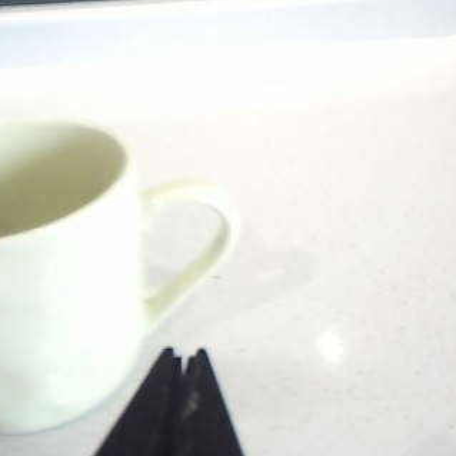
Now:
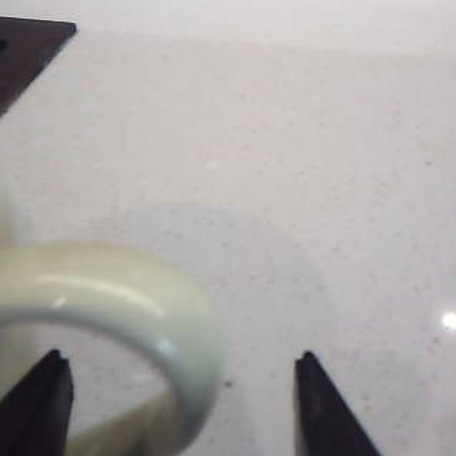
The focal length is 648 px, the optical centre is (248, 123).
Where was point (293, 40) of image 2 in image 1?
[187, 116]
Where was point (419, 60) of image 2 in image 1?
[269, 116]
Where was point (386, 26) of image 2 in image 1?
[243, 98]
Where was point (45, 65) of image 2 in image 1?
hidden
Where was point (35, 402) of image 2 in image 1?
on the gripper
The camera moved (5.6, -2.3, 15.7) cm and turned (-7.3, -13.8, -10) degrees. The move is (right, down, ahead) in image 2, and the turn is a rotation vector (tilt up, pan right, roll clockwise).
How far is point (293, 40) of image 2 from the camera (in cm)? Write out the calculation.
Match in image 1: (187, 116)
Lens distortion: small
Without the rotation = (187, 116) rotated by (7.3, 13.8, 10) degrees = (353, 36)
Shift in x = 353 - 293 = 60 px
Pixels from centre = 353 - 248 = 105 px
Depth = (focal length · move right - pixels from centre · move ahead) / shift = (648 · 5.6 - 105 · 15.7) / 60 = (3628.8 - 1648.5) / 60 = 1980.3 / 60 = 33.0 cm
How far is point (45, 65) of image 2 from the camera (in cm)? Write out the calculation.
Match in image 1: hidden, so can't triangulate
Estimated depth ≈ 30.6 cm
